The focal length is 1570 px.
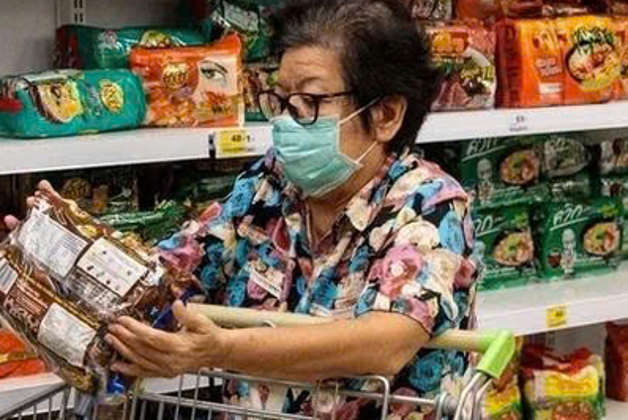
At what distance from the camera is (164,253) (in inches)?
88.3

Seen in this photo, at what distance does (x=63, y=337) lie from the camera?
6.11 ft

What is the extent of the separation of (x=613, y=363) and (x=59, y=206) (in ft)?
7.36

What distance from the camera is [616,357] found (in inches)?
151

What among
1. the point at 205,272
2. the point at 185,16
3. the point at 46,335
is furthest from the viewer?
the point at 185,16

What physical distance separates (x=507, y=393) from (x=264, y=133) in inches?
37.1

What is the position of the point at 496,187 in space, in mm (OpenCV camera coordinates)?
(411, -52, 3570)

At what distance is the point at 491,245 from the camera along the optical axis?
3.59m

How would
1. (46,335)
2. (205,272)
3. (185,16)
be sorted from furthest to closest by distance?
(185,16), (205,272), (46,335)

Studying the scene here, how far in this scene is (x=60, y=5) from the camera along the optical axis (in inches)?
126

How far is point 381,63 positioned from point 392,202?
0.19 meters

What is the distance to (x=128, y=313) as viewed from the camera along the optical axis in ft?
6.13

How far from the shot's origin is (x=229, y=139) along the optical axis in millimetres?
2861

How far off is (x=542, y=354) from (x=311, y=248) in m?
1.50

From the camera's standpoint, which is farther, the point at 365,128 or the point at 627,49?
the point at 627,49

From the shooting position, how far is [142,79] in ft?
9.41

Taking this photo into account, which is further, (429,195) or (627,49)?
(627,49)

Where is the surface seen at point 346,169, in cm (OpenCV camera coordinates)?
(4, -5, 214)

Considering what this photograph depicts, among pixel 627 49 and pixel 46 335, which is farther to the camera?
pixel 627 49

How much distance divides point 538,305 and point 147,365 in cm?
165

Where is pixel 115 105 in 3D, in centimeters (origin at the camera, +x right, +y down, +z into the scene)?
(-36, -19, 281)

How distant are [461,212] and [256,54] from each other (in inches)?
45.6

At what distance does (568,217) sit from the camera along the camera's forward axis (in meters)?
3.68
